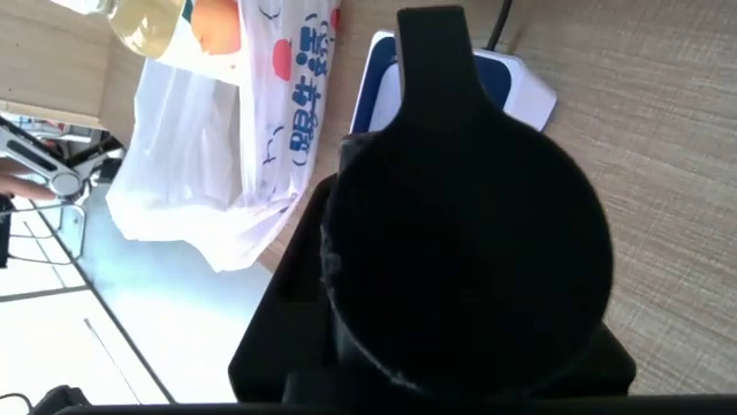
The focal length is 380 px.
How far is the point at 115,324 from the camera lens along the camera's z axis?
2210 mm

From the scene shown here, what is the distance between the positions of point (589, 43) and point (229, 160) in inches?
11.83

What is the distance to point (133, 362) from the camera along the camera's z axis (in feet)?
6.669

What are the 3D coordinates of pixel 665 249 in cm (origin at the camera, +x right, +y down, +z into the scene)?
(13.6, 2.0, 17.1)

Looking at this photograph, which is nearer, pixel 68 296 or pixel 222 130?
pixel 222 130

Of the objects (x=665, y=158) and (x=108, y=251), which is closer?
(x=665, y=158)

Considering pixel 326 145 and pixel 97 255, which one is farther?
pixel 97 255

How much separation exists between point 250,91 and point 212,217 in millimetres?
91

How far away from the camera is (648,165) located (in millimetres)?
177

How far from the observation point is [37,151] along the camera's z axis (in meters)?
1.458

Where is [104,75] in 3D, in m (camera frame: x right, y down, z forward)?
(-0.419, -0.206, 0.593)

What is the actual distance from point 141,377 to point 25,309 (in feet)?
2.879

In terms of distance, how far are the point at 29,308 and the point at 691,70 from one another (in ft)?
9.841

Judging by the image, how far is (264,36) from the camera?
246 millimetres

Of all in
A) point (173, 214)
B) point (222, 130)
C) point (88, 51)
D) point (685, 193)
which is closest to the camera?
point (685, 193)

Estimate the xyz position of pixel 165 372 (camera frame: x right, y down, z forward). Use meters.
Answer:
(-1.001, 0.828, 1.841)

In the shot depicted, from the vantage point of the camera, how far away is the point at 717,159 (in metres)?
0.163

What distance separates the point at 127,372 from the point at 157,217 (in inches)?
86.74

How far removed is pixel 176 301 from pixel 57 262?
1476 millimetres

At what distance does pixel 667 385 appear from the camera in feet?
0.551

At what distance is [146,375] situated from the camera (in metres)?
1.958

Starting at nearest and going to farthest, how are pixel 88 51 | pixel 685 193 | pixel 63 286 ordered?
1. pixel 685 193
2. pixel 88 51
3. pixel 63 286

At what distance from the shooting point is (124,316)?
2.142 meters
